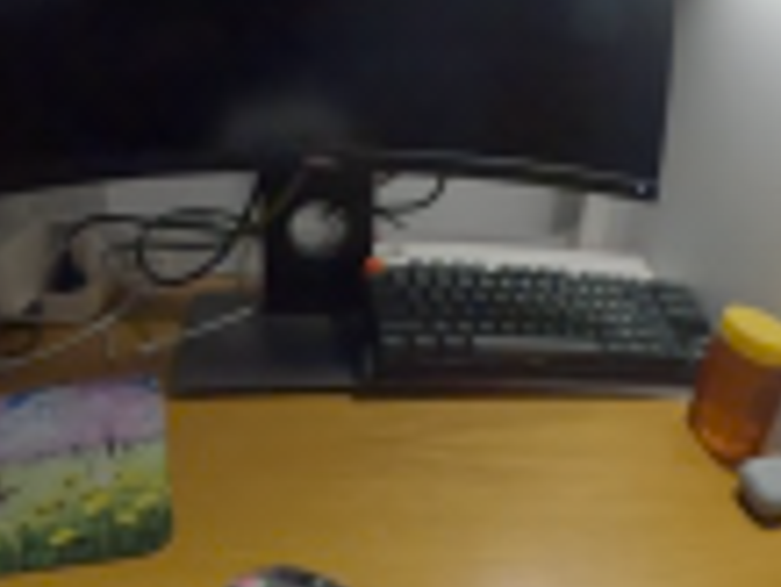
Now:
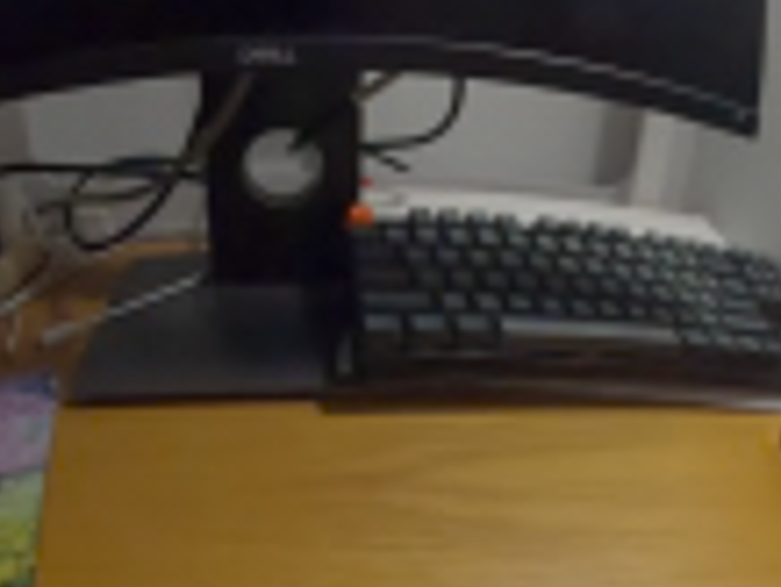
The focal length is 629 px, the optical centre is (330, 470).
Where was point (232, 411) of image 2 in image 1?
[292, 401]
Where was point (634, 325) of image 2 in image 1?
[567, 340]
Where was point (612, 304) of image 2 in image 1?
[552, 325]
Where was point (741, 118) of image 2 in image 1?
[642, 190]
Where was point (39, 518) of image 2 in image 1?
[168, 467]
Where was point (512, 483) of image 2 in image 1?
[482, 443]
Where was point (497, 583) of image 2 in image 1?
[474, 499]
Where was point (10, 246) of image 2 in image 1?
[95, 279]
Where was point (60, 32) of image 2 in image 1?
[180, 133]
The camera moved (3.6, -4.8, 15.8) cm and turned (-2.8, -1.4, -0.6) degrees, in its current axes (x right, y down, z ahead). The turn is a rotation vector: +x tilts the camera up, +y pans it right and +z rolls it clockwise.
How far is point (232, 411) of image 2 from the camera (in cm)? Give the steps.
In image 1: (292, 401)
Lens distortion: small
Without the rotation = (292, 401) rotated by (2.8, 1.4, 0.6) degrees = (308, 369)
Disparity in x = 308 - 232 = 76 px
Pixels from centre = 308 - 330 = -22 px
Depth = (focal length × move right - pixels from centre × move ahead) / disparity = (629 × 3.6 - (-22) × 15.8) / 76 = (2264.4 - (-347.6)) / 76 = 2612 / 76 = 34.4 cm
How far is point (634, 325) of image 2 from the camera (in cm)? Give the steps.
In image 1: (567, 340)
Lens distortion: too large to triangulate
Estimated depth ≈ 33.5 cm
